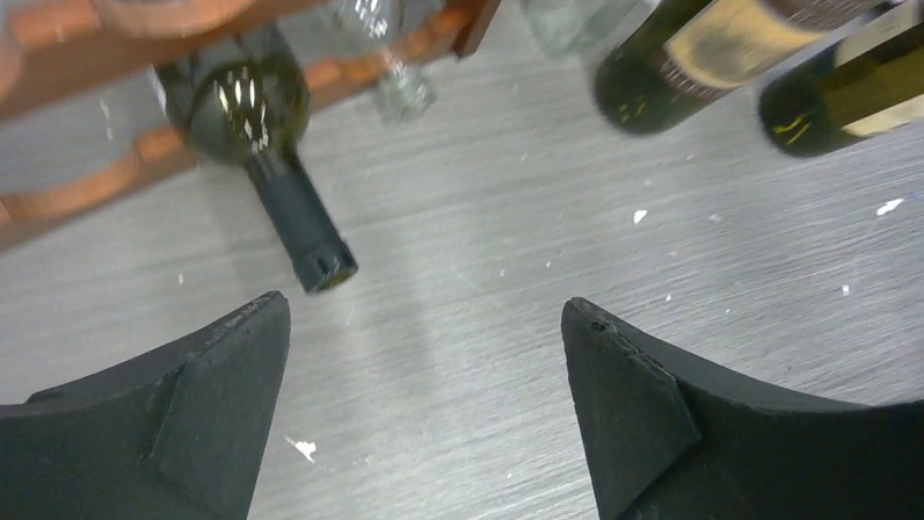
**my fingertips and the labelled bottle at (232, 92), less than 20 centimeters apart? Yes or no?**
yes

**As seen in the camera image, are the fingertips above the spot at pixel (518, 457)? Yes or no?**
yes

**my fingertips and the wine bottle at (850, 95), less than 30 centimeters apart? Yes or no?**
no

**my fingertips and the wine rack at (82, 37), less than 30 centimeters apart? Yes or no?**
yes

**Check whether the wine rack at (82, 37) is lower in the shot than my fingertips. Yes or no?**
no

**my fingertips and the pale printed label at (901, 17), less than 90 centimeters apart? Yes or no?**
yes

